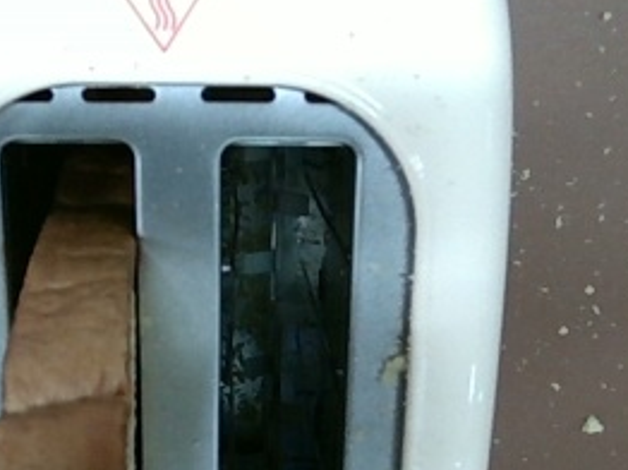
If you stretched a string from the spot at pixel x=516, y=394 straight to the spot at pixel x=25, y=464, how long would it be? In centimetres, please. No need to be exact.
27 cm
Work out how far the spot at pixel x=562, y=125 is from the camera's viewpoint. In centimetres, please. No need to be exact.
34 cm
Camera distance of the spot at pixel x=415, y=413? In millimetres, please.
185 mm
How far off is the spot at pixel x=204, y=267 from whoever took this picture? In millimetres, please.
179 mm
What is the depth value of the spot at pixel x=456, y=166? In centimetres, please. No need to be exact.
17 cm
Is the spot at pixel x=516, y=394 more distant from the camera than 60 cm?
no
